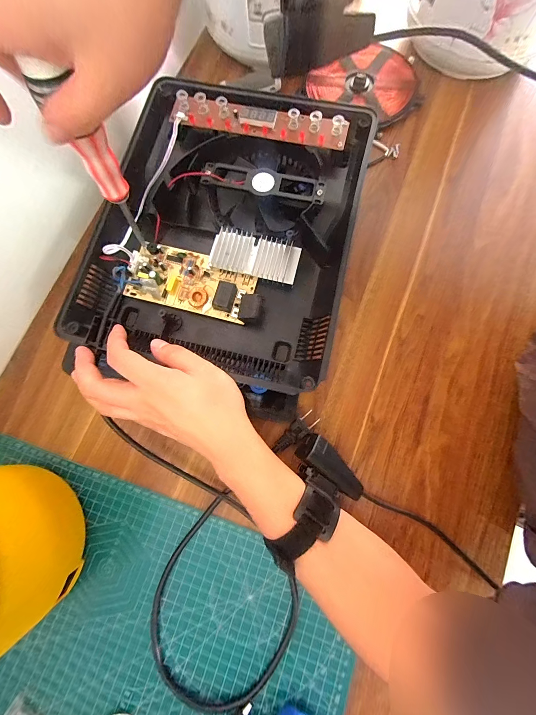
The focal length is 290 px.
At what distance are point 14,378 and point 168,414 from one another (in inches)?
9.77

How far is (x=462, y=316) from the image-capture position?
0.355 m

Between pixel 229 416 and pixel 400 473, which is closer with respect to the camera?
pixel 229 416

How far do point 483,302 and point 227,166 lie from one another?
346 mm

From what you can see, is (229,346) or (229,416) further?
(229,346)

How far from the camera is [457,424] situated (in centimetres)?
32.9

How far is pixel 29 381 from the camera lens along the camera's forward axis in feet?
1.180

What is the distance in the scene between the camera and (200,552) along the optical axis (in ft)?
1.018

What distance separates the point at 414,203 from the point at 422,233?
0.043 metres

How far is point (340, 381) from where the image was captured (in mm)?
343

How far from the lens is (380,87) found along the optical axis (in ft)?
1.396

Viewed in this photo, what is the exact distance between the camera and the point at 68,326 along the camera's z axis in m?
0.298

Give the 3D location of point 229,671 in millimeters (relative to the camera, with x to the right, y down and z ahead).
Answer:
(-38, 307, 287)

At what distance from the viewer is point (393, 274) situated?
1.213ft

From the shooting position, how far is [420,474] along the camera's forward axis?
321mm

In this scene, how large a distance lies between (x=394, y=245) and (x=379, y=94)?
9.51 inches

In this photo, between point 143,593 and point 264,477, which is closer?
point 264,477

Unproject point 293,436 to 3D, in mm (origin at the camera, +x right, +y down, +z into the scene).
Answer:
(28, 87, 322)

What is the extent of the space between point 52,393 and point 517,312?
1.874 feet

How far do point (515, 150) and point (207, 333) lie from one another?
0.491m

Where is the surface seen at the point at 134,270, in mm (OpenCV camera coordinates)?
(-155, -102, 342)
